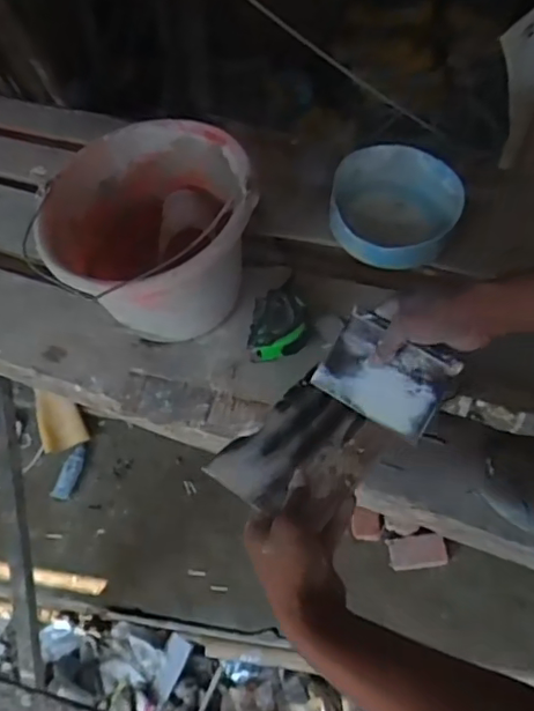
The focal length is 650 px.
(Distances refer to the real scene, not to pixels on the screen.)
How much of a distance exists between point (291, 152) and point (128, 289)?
0.408m

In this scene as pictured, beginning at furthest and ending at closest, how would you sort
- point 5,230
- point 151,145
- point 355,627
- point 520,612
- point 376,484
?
point 520,612
point 5,230
point 151,145
point 376,484
point 355,627

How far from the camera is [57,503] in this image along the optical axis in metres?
2.684

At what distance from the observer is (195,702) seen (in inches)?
94.13

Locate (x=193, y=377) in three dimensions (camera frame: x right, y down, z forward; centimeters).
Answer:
(-8.4, 2.5, 74.1)

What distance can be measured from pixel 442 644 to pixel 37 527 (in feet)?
5.232

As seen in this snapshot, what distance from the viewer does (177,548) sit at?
2497mm

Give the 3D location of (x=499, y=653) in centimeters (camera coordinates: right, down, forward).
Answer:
(81.5, 104.2, 227.9)

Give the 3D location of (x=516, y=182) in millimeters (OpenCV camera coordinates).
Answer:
(345, -240, 891)

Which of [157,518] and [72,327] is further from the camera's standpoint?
[157,518]

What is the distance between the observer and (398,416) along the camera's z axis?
0.621m

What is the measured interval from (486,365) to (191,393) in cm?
32.3

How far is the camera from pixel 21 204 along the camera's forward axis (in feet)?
2.908

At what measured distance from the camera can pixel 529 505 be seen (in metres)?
0.626

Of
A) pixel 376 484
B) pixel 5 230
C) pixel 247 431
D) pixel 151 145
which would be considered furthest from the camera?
pixel 5 230

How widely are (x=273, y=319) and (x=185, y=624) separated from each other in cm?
204.8

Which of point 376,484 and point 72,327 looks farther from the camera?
point 72,327

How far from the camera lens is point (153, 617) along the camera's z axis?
2.470 metres

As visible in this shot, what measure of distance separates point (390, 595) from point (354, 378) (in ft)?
6.472

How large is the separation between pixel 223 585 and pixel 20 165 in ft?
6.272

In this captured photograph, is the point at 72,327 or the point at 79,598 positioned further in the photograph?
the point at 79,598

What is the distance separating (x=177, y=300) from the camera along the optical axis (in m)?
0.670

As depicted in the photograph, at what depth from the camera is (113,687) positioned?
241.0cm
